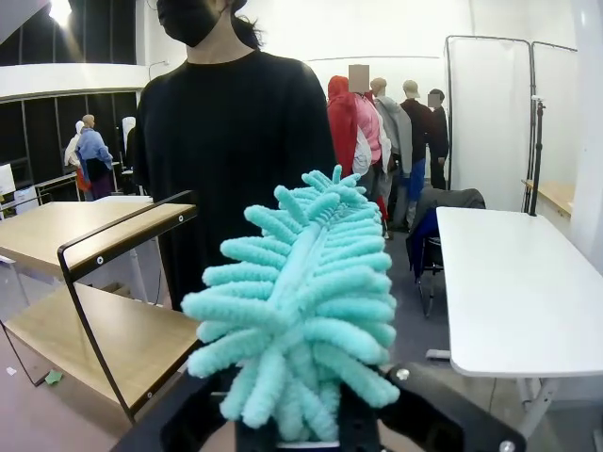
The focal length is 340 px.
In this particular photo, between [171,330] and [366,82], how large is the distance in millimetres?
2322

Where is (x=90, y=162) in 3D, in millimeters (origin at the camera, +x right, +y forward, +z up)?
(-2979, 4087, 1038)

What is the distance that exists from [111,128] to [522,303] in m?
8.852

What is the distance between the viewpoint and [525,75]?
2.759 m

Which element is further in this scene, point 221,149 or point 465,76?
point 465,76

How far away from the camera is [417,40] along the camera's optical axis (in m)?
4.818

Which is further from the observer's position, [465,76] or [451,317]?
[465,76]

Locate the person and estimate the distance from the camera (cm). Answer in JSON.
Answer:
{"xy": [236, 141], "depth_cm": 58.3}

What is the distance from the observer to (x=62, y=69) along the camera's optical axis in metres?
5.411

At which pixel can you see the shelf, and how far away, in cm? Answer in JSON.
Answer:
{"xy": [111, 322], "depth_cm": 48.0}

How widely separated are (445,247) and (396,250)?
2.012 meters

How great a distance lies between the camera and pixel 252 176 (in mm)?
607

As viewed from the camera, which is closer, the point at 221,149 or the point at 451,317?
the point at 221,149

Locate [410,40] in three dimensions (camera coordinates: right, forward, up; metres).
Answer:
(1.829, 4.846, 3.273)

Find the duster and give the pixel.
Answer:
[306,301]

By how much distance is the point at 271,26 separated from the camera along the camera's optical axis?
5299 mm

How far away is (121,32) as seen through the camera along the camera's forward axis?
6419mm

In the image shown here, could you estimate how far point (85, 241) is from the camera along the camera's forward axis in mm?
292

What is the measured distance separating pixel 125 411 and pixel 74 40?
8.318m

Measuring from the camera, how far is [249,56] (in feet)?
1.882
